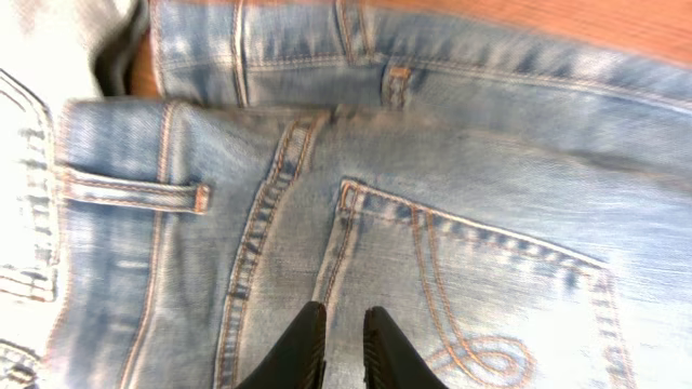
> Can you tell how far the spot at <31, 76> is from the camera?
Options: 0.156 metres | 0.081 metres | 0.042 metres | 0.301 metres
0.156 metres
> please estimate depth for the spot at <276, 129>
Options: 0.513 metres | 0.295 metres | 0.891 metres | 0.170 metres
0.170 metres
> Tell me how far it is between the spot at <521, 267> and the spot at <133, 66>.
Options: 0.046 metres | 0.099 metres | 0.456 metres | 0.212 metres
0.212 metres
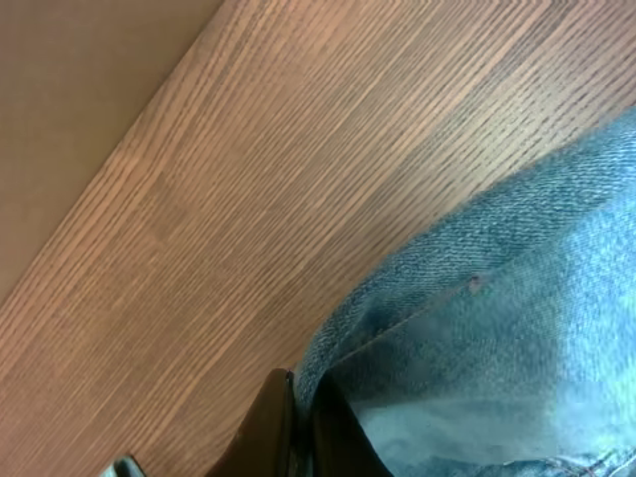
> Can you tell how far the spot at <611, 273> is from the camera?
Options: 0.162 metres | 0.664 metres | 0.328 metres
0.162 metres
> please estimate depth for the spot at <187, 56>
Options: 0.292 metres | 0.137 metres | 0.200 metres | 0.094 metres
0.292 metres
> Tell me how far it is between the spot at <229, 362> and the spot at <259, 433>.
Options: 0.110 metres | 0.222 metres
0.222 metres
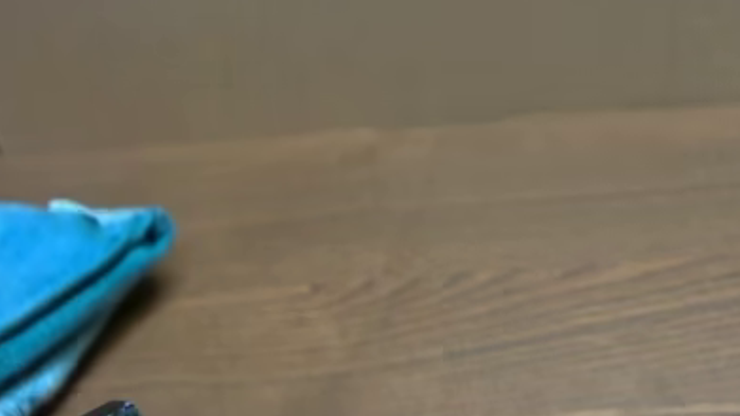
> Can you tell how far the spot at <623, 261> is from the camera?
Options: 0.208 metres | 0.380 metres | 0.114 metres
0.380 metres
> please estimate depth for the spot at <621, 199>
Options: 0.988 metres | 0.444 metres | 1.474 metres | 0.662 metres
0.444 metres
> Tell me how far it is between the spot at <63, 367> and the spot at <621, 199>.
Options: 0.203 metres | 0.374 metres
0.374 metres
